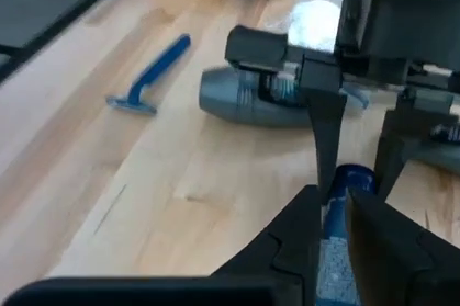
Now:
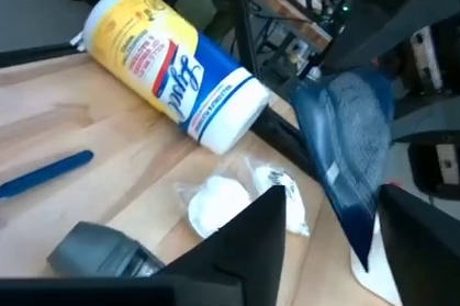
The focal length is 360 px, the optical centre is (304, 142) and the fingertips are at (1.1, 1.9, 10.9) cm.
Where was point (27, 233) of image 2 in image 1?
[178, 103]
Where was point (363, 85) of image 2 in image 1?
out of view
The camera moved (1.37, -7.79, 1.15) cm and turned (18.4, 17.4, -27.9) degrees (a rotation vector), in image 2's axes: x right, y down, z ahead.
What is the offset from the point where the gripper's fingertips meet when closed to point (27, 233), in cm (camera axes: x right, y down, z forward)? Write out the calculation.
In image 1: (178, 103)
Lens distortion: small
With the camera's turn undone = (178, 103) rotated by (-18.4, -17.4, 27.9) degrees = (53, 126)
Parallax in y = 126 - 233 = -107 px
Pixels from centre = 126 - 142 = -16 px
Depth = (focal length · move down - pixels from centre · move ahead) / parallax = (360 · (-7.79) - (-16) · 1.15) / (-107) = (-2804.4 - (-18.4)) / (-107) = -2786 / (-107) = 26.0 cm
Right of the camera ≈ -20.3 cm
Down from the camera ≈ 6.7 cm
From the fingertips = (right, down, depth) - fingertips = (-20.3, 6.7, 26.0) - (1.1, 1.9, 10.9) = (-21.4, 4.8, 15.1) cm
Between the fingers? no
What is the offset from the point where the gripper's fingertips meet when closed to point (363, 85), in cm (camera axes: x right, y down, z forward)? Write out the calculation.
In image 1: out of view, so can't triangulate
Estimated depth ≈ 12.5 cm
Right of the camera = (x - centre x) · depth / focal length = (363 - 304) · 12.5 / 360 = 2.0 cm
Down from the camera = (y - centre y) · depth / focal length = (85 - 142) · 12.5 / 360 = -2.0 cm
From the fingertips = (right, down, depth) - fingertips = (2.0, -2.0, 12.5) - (1.1, 1.9, 10.9) = (0.9, -3.9, 1.6) cm
Between the fingers? no
